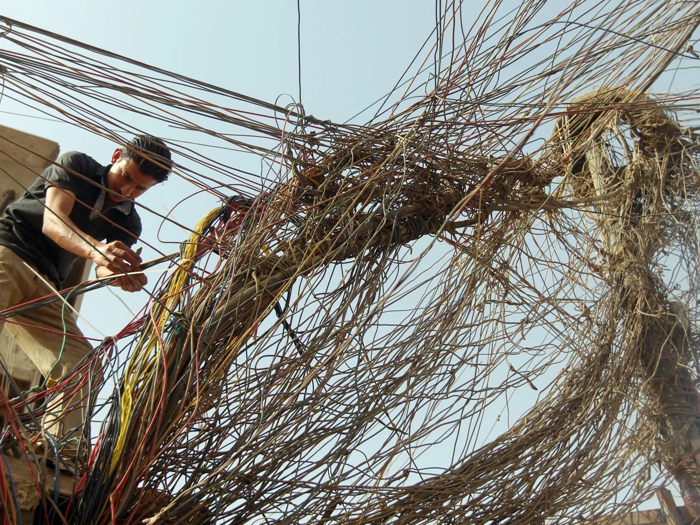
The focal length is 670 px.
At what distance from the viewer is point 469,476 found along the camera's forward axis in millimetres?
2945

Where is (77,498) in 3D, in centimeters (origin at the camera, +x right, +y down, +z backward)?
(-98, 85, -241)

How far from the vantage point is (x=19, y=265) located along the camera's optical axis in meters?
3.38

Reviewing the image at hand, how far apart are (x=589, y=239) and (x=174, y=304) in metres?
2.71

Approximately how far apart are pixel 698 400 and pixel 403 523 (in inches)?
81.9

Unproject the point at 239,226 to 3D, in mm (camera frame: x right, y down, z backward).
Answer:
(-509, -167, -3082)

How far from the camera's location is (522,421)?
135 inches

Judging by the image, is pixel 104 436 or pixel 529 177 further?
pixel 529 177

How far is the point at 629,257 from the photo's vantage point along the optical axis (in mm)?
3992

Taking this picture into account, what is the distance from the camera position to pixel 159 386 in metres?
2.56

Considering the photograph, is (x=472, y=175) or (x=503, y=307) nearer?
(x=472, y=175)

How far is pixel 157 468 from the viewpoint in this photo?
2525mm

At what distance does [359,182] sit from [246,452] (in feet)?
4.34

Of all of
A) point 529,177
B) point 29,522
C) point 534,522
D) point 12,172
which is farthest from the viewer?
point 12,172

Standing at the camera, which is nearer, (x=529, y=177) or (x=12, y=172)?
(x=529, y=177)

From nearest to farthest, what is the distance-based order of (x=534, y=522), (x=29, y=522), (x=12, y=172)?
1. (x=29, y=522)
2. (x=534, y=522)
3. (x=12, y=172)

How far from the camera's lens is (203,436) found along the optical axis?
2653 mm

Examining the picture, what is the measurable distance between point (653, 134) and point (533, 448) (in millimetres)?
2320

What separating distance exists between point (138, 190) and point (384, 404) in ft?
5.85

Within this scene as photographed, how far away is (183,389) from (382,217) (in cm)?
120

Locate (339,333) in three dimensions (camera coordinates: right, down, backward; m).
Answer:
(-0.05, 0.31, -2.92)

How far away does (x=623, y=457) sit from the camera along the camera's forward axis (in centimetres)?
360

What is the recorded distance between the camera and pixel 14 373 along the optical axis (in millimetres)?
4548
